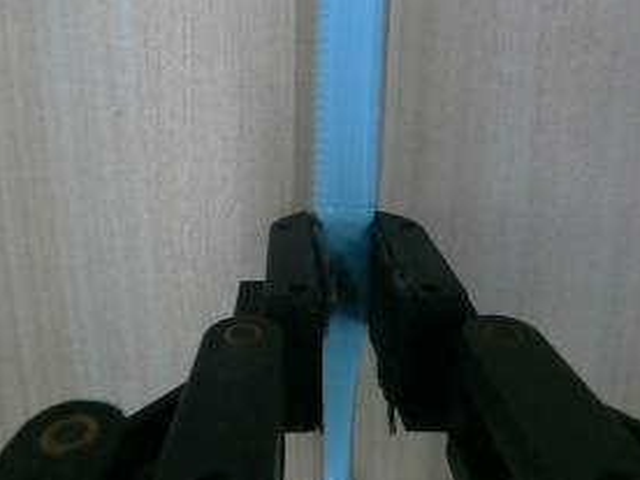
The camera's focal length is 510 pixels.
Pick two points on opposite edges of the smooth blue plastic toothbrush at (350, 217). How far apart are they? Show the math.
Real size: about 1.1 cm
Edges: (315, 216), (373, 218)
Apparent size = sqrt((373 - 315)^2 + (218 - 216)^2) = 58 px
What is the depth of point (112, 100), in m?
0.108
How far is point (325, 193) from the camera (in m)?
0.091
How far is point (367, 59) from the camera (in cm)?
8.6
